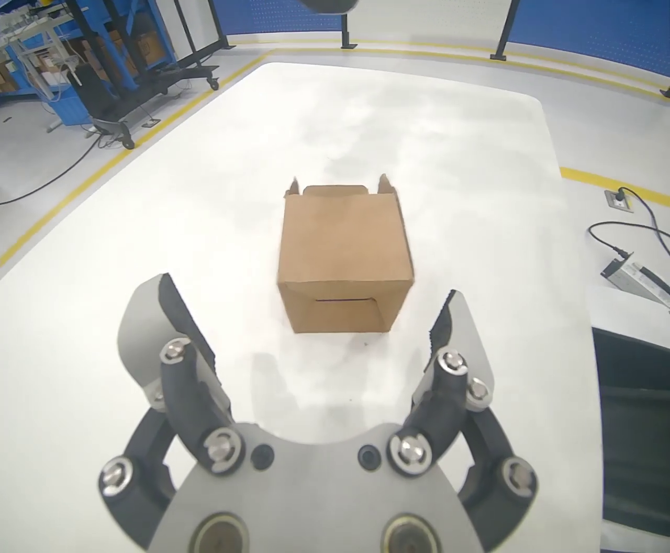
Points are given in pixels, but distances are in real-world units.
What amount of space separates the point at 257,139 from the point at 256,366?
0.347m

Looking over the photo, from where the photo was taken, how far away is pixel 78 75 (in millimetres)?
1478

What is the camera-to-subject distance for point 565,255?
0.794 ft

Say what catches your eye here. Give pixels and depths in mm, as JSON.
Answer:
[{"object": "carton", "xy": [342, 261], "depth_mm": 151}]

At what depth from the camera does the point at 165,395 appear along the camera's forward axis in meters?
0.069

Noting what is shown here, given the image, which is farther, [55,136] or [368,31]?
[368,31]

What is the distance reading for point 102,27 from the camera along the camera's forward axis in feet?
5.407

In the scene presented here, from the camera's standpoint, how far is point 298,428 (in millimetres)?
173

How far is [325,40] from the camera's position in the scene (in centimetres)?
252.7

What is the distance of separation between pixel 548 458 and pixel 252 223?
12.70 inches

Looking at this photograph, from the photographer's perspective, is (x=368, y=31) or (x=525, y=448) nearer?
(x=525, y=448)

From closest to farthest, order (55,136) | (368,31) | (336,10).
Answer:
1. (336,10)
2. (55,136)
3. (368,31)

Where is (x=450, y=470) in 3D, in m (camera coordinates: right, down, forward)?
(0.084, 0.122, 0.154)

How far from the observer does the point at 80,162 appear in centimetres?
169.3

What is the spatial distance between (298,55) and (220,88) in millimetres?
997

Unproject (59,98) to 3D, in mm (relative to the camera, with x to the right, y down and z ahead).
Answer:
(-2277, -1597, 1927)

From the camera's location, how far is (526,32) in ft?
6.157

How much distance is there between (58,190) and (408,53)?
315.6 cm
